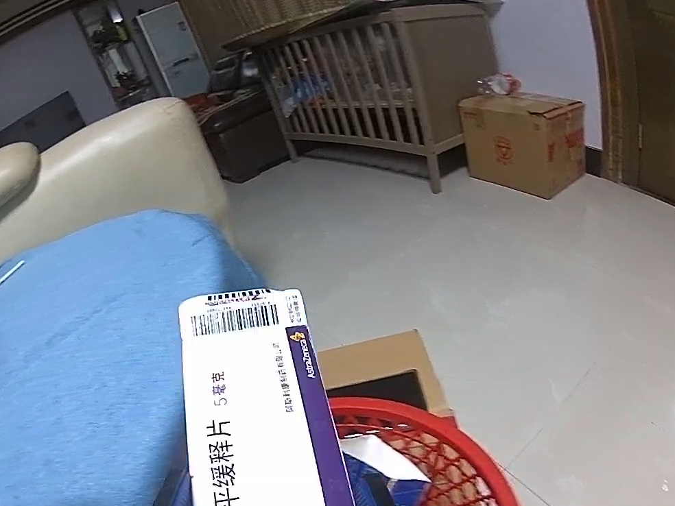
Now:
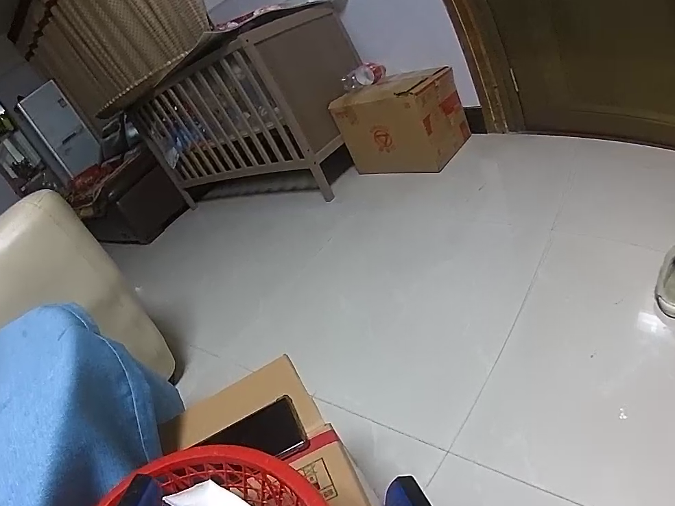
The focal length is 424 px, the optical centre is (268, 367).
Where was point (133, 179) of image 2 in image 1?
[242, 117]
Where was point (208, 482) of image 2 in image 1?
[370, 437]
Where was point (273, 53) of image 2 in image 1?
[419, 36]
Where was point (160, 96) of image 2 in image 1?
[292, 43]
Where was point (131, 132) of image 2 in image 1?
[248, 72]
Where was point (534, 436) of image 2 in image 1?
[584, 479]
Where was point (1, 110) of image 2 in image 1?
[118, 18]
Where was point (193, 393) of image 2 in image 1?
hidden
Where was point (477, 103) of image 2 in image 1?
[599, 146]
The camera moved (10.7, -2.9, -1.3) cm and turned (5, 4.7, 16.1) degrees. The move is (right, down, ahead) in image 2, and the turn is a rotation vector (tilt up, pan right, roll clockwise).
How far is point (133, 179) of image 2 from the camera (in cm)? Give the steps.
Same point in image 1: (242, 117)
Lens distortion: too large to triangulate
Estimated depth ≈ 244.2 cm
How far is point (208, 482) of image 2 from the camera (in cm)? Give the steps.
Same point in image 1: (370, 437)
Lens distortion: small
Without the rotation = (370, 437) rotated by (-5, -4.7, -16.1) degrees = (356, 447)
Parallax in x = 356 - 208 = 148 px
Pixels from centre = 356 - 268 = 88 px
Depth = (focal length × move right - pixels from centre × move ahead) / parallax = (424 × 10.7 - 88 × (-1.3)) / 148 = (4536.8 - (-114.4)) / 148 = 4651.2 / 148 = 31.4 cm
